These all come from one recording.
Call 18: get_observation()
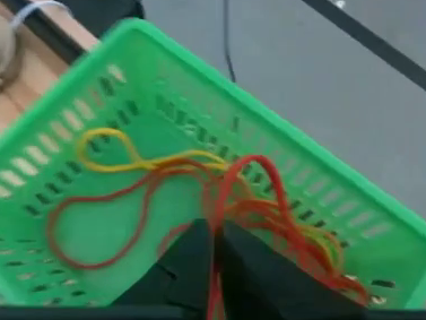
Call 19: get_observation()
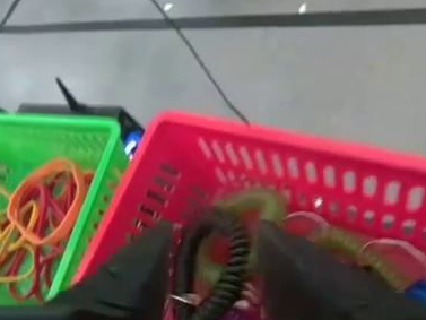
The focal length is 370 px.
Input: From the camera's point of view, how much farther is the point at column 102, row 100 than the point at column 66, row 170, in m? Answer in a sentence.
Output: Depth difference is 1.537 m.
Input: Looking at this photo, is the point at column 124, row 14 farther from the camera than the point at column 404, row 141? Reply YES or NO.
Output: YES
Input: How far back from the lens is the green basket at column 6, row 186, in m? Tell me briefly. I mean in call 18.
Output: Around 0.140 m.
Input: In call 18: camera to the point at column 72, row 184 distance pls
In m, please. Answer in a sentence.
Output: The point at column 72, row 184 sits about 0.180 m away.
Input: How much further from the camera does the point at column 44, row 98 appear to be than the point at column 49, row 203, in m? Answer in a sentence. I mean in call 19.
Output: I'd say 1.737 m.
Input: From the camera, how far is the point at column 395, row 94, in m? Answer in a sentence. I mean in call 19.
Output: It's roughly 1.208 m from the lens.
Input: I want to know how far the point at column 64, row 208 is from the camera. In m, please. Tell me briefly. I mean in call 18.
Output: 0.179 m or so.
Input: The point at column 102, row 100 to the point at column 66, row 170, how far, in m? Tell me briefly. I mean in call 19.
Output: Approximately 1.628 m.
